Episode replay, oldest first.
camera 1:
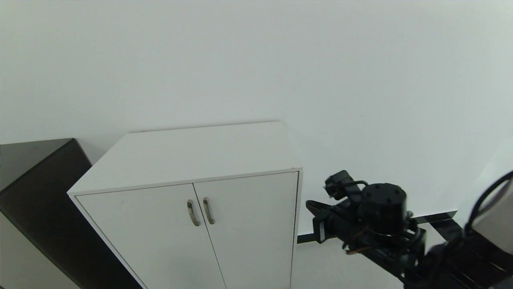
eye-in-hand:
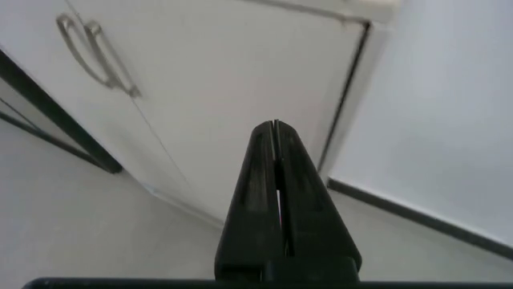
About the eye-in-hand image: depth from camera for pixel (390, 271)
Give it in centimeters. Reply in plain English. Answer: In camera coordinates, pixel (390, 271) has a depth of 81.6 cm.
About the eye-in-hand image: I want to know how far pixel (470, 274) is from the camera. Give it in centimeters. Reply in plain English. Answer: The camera sees pixel (470, 274) at a depth of 78.5 cm.
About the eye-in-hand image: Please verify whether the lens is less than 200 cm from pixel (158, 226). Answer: yes
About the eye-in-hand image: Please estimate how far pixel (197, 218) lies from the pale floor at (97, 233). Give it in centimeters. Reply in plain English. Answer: Between pixel (197, 218) and the pale floor at (97, 233), the distance is 36.1 cm.
